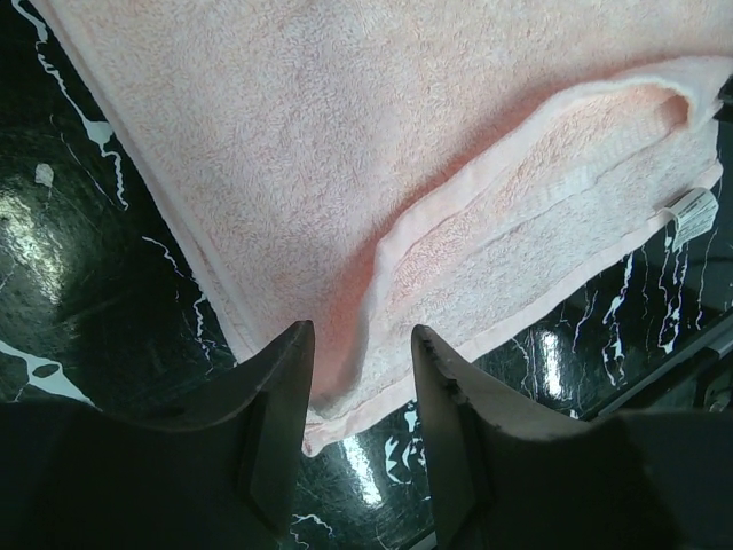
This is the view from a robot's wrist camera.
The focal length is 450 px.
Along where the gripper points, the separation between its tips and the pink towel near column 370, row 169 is 61 mm.
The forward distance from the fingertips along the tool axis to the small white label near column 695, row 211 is 123 mm.
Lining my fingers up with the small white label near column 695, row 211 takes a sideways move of 199 mm right.
